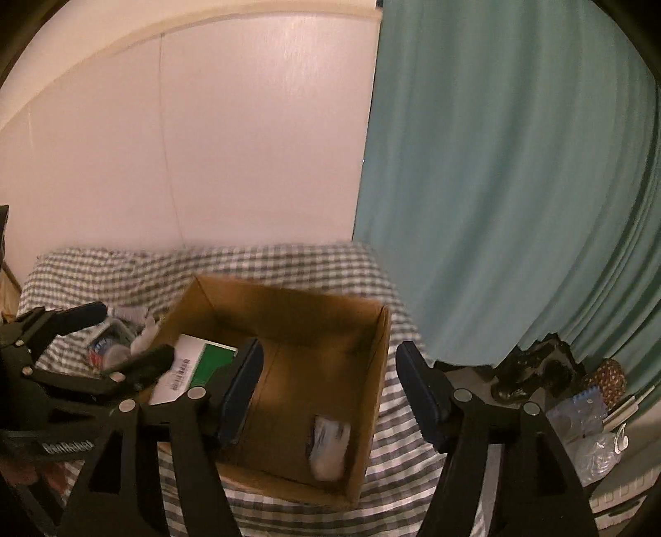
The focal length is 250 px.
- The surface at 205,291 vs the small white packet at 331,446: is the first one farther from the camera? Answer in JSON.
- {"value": true}
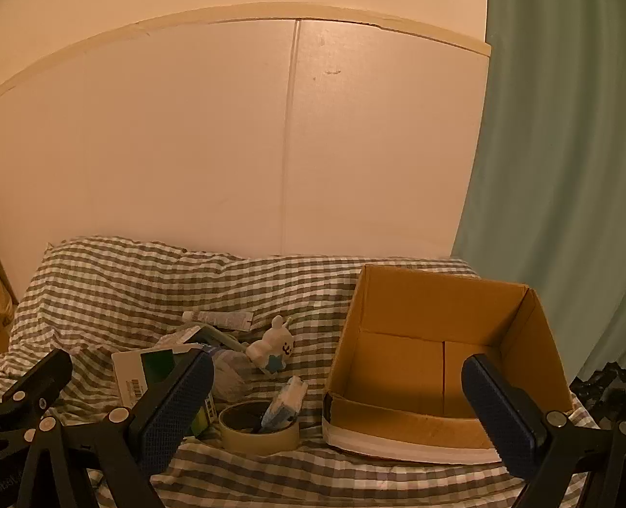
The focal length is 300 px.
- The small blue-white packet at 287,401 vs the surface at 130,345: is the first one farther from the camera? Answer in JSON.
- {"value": false}
